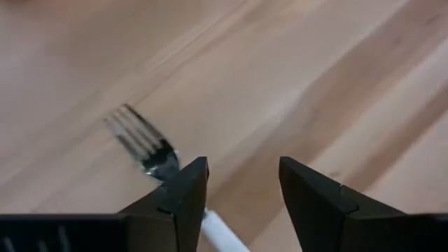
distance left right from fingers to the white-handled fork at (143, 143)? left: 6.5 centimetres
